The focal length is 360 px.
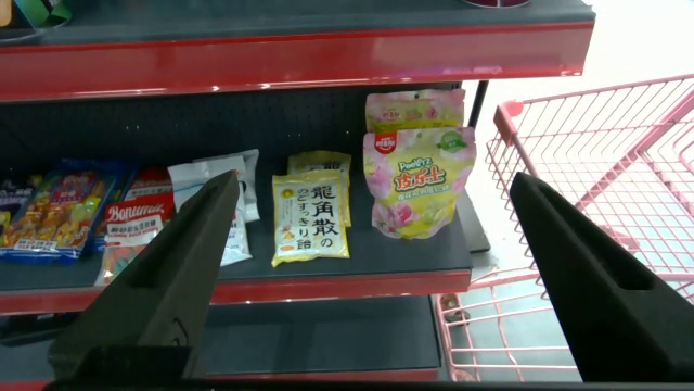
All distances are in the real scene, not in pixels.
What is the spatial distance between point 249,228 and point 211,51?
0.432 metres

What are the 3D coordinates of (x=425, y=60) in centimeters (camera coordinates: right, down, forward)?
(6.7, -10.8, 28.0)

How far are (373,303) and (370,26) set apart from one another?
0.848m

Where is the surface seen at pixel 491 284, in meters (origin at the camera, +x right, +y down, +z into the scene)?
(0.433, 0.254, 1.008)

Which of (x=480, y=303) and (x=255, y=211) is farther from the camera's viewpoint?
(x=480, y=303)

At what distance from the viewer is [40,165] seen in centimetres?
77.2

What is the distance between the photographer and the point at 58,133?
72.1 centimetres

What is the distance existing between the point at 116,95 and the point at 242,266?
15.19 inches

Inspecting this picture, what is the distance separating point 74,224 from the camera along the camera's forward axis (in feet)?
2.125

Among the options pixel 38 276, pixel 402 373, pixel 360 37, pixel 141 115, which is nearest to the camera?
pixel 360 37

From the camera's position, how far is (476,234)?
4.097 feet

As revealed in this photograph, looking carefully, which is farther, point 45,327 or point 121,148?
point 45,327

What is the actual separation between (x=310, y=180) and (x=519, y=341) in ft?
2.815

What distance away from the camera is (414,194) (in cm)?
57.7

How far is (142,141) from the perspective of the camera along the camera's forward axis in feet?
2.435

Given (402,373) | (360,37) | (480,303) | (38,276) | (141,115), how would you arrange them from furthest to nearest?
(480,303) > (402,373) > (141,115) > (38,276) > (360,37)

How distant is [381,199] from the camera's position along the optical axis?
1.923 ft

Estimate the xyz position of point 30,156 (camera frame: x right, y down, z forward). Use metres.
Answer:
(-0.665, -0.083, 0.757)

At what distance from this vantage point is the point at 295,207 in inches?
25.84

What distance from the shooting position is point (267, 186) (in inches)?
28.42

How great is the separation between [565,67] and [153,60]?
332mm

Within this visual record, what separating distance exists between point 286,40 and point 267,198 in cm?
46.2

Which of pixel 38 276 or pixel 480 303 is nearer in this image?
pixel 38 276
